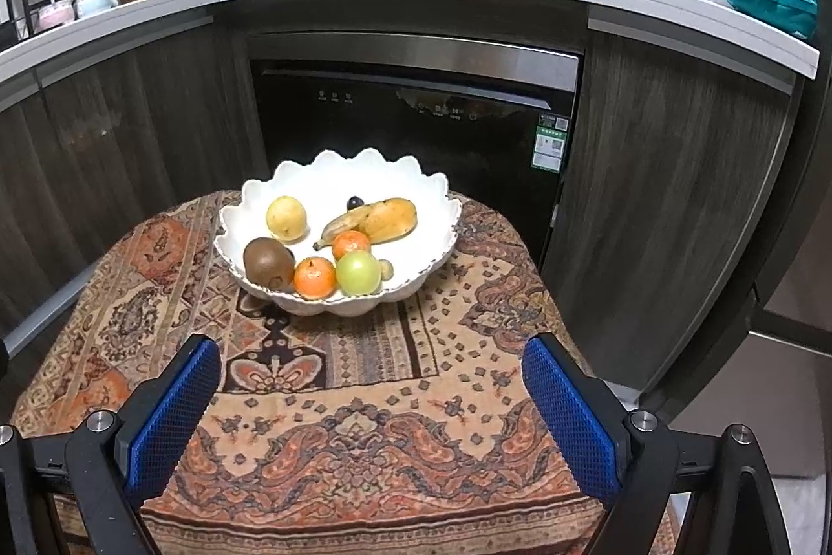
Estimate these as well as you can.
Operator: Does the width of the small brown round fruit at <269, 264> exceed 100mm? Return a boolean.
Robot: false
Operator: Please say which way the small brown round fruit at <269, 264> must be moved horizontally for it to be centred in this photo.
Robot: right
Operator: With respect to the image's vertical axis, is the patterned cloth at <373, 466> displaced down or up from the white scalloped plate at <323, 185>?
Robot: down
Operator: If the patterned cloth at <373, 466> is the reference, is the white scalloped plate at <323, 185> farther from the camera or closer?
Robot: farther
